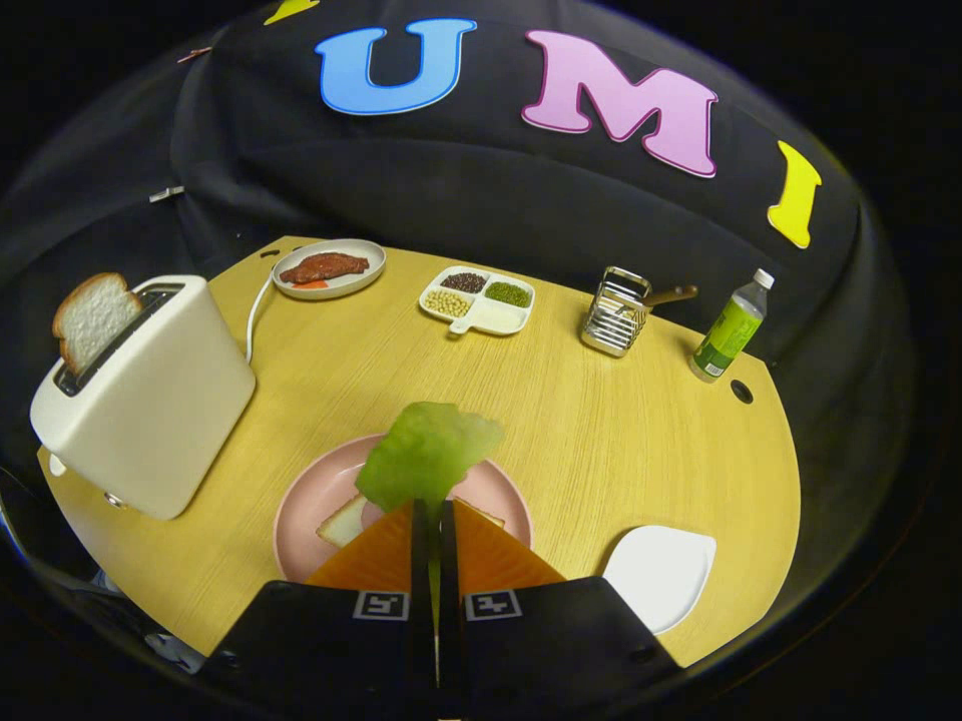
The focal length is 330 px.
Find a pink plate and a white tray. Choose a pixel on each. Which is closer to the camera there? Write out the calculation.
Pink plate: pixel (320, 492), depth ≈ 24.7 cm
White tray: pixel (493, 316), depth ≈ 45.8 cm
Depths: 24.7 < 45.8
Closer to the camera: pink plate
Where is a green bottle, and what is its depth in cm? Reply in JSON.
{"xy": [706, 364], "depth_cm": 38.6}
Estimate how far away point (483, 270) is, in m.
0.557
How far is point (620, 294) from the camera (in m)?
0.374
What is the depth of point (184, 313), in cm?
20.9
